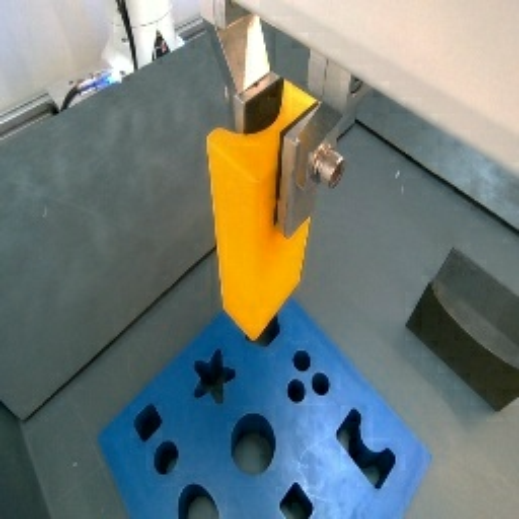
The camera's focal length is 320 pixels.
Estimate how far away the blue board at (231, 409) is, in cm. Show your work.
True span: about 27.0 cm
Edge pixels: (122, 409), (392, 409)
Apparent span = 392 - 122 = 270 px
Distance = focal length * true span / apparent span = 320 * 27.0 / 270 = 32.0 cm
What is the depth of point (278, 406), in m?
0.318
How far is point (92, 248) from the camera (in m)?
0.362
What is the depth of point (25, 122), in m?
0.669
